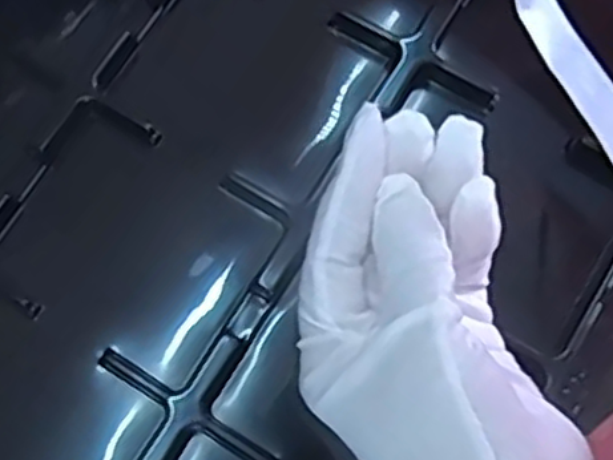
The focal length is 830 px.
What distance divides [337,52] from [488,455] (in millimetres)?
200

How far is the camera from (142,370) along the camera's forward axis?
0.299 metres

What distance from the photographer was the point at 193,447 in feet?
0.961

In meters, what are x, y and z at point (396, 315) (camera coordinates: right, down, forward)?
(0.027, 0.026, 0.252)

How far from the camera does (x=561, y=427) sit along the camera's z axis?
10.22 inches

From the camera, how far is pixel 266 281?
1.002 ft

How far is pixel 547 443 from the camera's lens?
25.1cm

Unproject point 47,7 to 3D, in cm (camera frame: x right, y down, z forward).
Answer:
(-11.0, -9.5, 34.4)

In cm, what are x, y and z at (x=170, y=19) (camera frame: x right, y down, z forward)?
(-5.8, -8.9, 34.9)

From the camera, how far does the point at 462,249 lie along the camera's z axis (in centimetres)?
28.0

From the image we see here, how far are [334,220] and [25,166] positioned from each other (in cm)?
13.3

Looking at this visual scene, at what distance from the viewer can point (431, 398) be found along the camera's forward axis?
239 mm

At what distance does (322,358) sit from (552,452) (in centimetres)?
7.3

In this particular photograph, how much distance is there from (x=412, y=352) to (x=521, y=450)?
41 millimetres

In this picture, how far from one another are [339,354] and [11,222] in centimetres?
14.0

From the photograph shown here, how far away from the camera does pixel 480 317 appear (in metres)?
0.290

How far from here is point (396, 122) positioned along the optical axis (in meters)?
0.280
